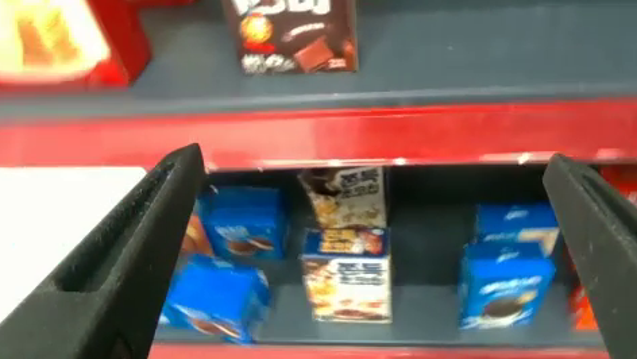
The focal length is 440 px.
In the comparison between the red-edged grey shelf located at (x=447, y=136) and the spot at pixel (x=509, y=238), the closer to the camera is the red-edged grey shelf located at (x=447, y=136).
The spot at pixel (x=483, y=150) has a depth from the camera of 0.30 m.
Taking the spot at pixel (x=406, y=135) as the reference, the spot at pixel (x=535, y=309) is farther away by 0.27 m.
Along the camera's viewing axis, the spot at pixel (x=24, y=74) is 0.36 m out.
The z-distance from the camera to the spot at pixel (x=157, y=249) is 0.10 m.
